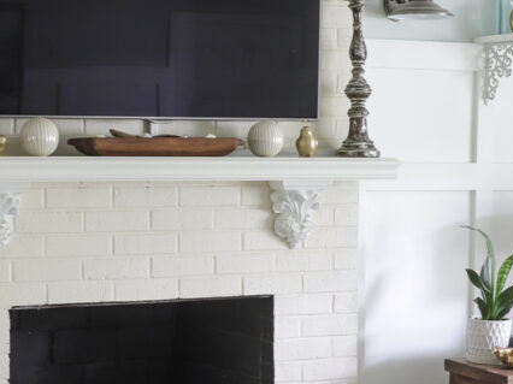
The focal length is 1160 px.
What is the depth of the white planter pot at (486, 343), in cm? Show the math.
Endpoints: (466, 341), (509, 341)
Real size ≈ 14.1 cm
Size in pixels = 509 - 466 = 43 px
Depth = focal length · real size / size in pixels = 1160 · 14.1 / 43 = 380.4 cm
